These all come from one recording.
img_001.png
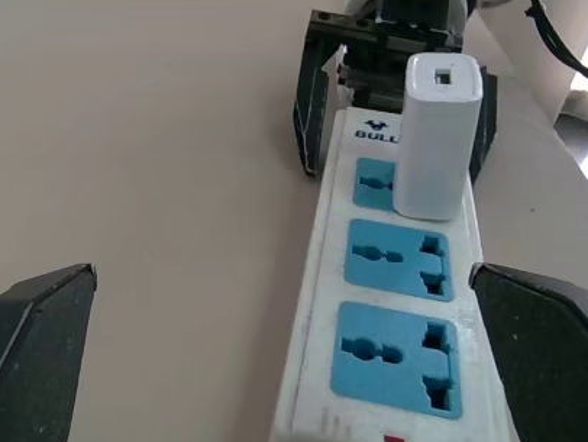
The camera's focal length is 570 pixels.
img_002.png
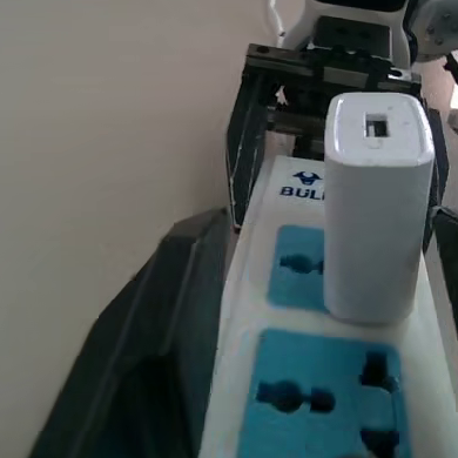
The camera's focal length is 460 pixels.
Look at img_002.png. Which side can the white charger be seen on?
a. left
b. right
b.
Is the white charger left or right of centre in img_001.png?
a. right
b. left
a.
